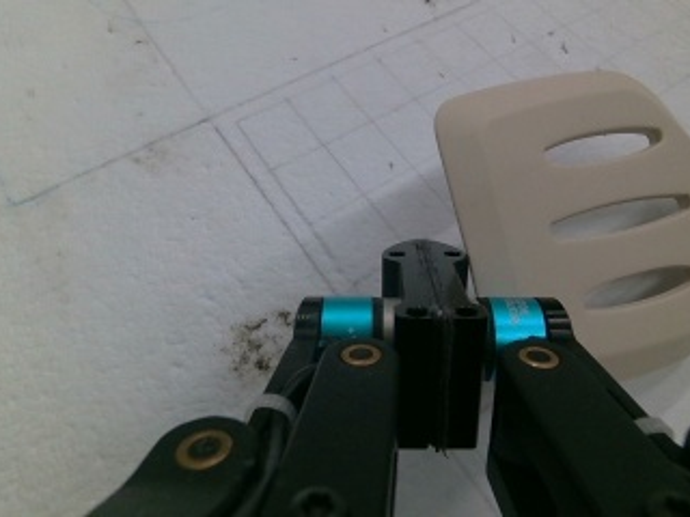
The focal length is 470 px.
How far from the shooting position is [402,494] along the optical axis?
4.35 inches

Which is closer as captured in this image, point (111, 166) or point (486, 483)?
point (486, 483)

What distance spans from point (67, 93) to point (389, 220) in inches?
4.69

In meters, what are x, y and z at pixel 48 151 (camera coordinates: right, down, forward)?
(-0.094, -0.034, 0.153)

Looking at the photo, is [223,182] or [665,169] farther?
[223,182]

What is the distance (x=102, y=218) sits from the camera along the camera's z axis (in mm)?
143

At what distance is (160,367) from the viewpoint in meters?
0.12

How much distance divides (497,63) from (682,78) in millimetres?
74

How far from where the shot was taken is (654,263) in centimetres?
12.3

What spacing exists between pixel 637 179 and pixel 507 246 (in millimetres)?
44

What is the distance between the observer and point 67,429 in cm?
11.6

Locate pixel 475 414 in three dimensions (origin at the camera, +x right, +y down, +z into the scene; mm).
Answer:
(22, 27, 79)

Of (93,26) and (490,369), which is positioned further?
(93,26)

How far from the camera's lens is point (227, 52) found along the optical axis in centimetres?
17.5

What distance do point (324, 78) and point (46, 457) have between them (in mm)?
140

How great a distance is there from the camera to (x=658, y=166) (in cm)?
11.6

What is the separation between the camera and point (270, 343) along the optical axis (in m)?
0.13
